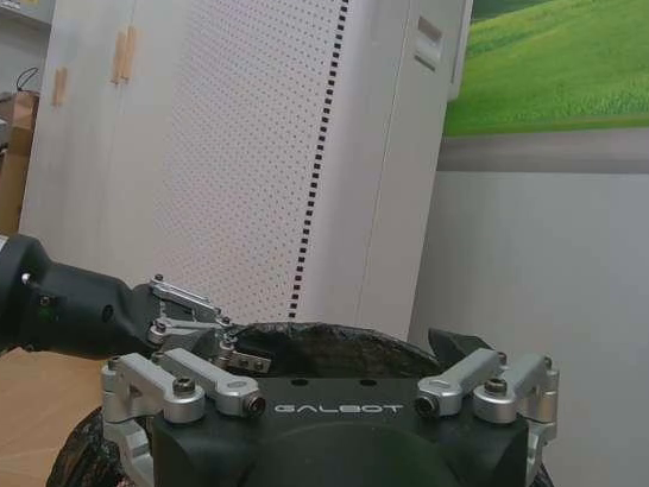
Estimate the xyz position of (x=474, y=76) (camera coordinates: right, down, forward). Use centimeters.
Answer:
(35.4, -39.6, 110.8)

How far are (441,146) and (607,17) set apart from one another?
0.409 meters

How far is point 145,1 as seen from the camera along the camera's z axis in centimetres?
133.3

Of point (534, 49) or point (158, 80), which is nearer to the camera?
point (534, 49)

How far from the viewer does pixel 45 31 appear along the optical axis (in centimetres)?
250.5

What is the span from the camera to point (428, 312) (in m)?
1.141

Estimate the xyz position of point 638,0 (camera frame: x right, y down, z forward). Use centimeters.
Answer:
(58.6, -45.5, 88.4)

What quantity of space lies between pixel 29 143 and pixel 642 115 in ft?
8.216

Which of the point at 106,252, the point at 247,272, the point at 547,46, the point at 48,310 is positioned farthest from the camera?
the point at 106,252

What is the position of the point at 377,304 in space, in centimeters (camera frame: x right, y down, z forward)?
(8.7, 10.3, 79.3)

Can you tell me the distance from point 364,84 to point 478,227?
516 mm

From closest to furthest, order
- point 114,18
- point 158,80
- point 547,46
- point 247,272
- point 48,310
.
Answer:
1. point 48,310
2. point 247,272
3. point 547,46
4. point 158,80
5. point 114,18

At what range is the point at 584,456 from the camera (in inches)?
34.67

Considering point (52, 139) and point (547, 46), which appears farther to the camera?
point (52, 139)

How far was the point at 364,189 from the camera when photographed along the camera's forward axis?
72.5 cm

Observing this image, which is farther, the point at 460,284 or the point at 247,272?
the point at 460,284

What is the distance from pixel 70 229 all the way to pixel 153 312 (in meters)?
1.563

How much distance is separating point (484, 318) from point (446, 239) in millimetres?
204

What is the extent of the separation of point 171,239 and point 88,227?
693mm

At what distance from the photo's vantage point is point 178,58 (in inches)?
40.63

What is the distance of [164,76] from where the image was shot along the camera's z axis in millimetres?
1179

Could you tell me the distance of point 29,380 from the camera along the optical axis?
112.9cm

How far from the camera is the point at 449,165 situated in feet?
3.727
